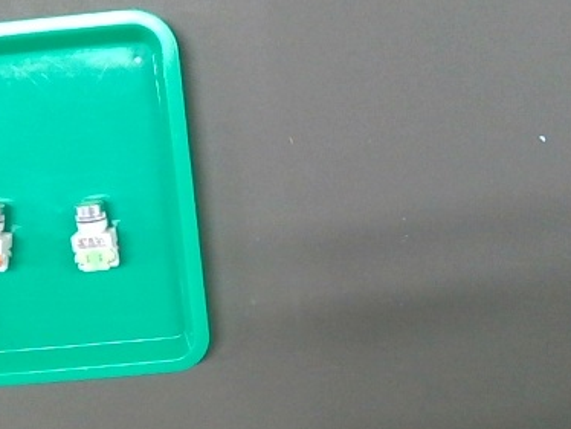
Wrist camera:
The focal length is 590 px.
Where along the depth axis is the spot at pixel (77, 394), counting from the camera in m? 0.586 m
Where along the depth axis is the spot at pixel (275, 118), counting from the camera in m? 0.550 m
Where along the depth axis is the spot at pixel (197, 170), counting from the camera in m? 0.552 m
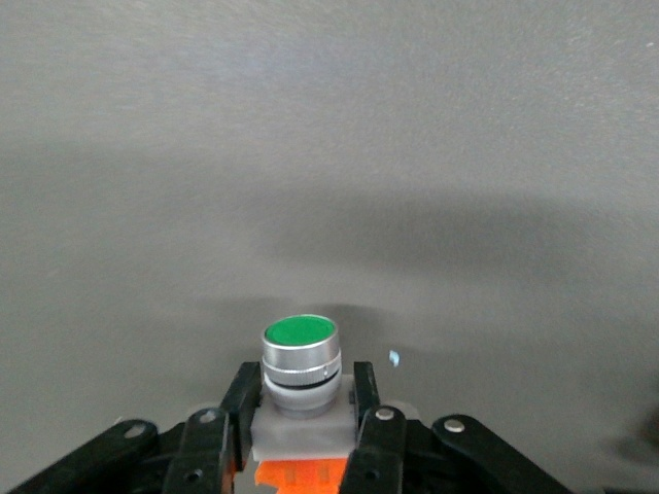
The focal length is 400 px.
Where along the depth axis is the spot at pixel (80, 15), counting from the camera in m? 0.149 m
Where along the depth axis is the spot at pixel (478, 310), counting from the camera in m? 0.179 m
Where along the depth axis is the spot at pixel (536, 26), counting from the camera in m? 0.145 m
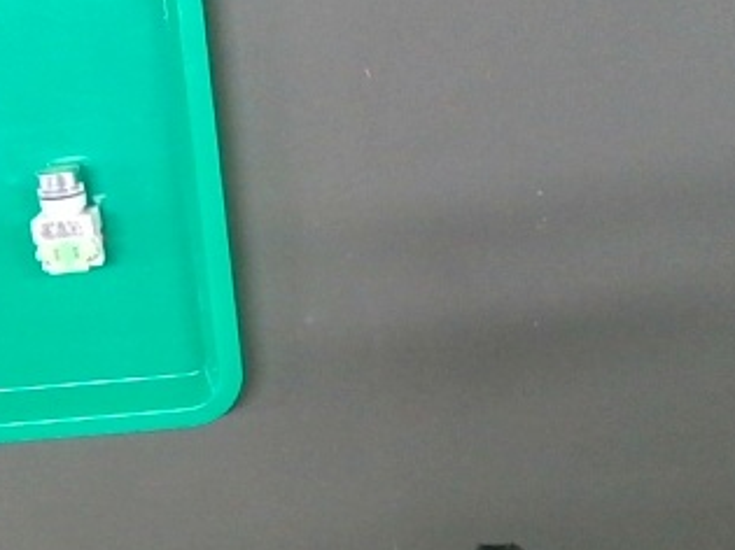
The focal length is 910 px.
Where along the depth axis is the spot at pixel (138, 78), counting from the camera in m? 0.531 m
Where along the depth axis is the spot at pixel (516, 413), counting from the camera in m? 0.622 m
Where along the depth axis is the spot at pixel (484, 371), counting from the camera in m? 0.610 m
